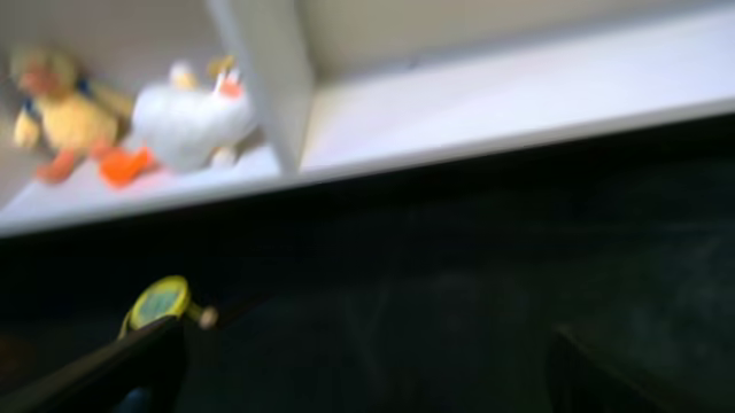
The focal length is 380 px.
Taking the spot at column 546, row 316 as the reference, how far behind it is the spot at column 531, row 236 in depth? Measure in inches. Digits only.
2.1
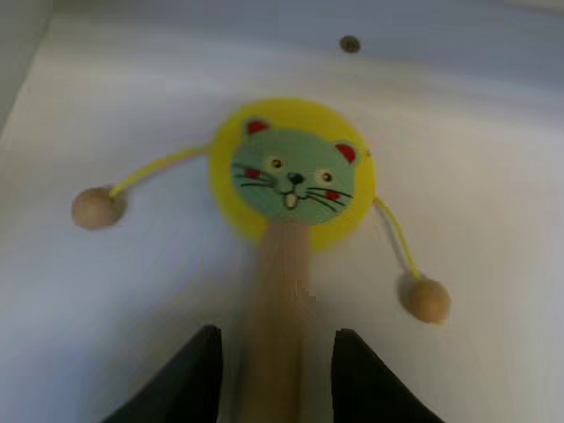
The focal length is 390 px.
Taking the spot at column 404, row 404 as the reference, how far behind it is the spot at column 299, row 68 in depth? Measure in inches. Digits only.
3.2
